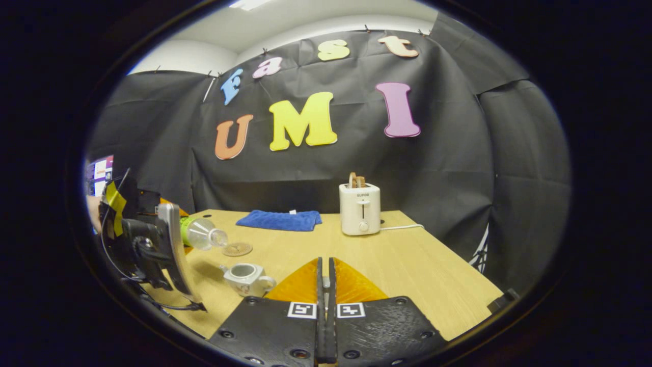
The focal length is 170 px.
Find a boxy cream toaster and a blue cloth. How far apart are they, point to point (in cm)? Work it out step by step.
Boxy cream toaster: at (358, 198), depth ~ 49.5 cm
Blue cloth: at (299, 222), depth ~ 67.0 cm
Gap in the image plane ~ 23.1 cm
Depth gap = 67.0 - 49.5 = 17.5 cm
Total distance = sqrt(gap in the image plane**2 + depth gap**2) = sqrt(23.1**2 + 17.5**2) = 29.0 cm
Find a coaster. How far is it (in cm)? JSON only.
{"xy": [236, 248], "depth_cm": 42.9}
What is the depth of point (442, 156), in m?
0.577
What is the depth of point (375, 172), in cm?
70.8
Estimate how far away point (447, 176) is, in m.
0.589
